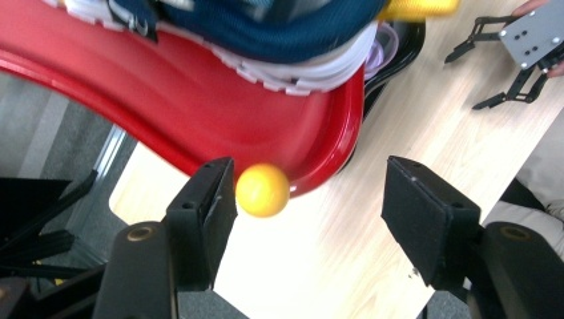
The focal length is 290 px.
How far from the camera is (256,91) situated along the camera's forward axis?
0.590 feet

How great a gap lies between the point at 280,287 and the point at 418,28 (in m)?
0.460

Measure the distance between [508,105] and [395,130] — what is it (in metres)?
0.167

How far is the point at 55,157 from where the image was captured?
1409mm

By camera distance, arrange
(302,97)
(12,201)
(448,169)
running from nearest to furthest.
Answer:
(302,97) < (448,169) < (12,201)

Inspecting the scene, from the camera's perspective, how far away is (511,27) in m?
0.329

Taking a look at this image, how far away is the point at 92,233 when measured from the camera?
1321mm

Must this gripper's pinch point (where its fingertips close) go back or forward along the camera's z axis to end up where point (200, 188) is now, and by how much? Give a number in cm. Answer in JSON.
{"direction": "back", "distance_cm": 3.3}

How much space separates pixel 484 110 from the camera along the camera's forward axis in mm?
442

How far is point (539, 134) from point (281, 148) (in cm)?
45.1

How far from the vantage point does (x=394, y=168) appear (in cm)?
9.5

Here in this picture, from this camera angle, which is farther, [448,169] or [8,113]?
[8,113]

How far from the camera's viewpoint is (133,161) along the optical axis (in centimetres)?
57.2

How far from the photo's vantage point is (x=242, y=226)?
0.528 meters

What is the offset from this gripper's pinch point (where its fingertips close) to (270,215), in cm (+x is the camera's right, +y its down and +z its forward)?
(-1.6, 2.4, 4.8)

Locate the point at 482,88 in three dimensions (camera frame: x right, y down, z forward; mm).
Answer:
(308, -110, 442)

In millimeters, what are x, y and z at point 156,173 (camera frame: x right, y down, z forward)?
(-246, 27, 562)

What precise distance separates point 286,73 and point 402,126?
0.366 meters

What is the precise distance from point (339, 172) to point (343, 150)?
0.322 meters

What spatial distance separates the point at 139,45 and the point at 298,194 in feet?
0.420

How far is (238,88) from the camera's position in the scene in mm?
179

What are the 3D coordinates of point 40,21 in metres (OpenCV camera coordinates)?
(-0.123, -0.070, 0.146)

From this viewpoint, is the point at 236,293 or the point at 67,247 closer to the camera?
the point at 236,293

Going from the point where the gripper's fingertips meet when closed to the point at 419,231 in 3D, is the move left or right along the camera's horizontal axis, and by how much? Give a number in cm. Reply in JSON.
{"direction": "right", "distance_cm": 2.9}

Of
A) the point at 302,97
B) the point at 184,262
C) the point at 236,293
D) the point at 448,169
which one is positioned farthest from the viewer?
the point at 236,293

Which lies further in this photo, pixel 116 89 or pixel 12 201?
pixel 12 201

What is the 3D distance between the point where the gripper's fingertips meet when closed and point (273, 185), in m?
0.047
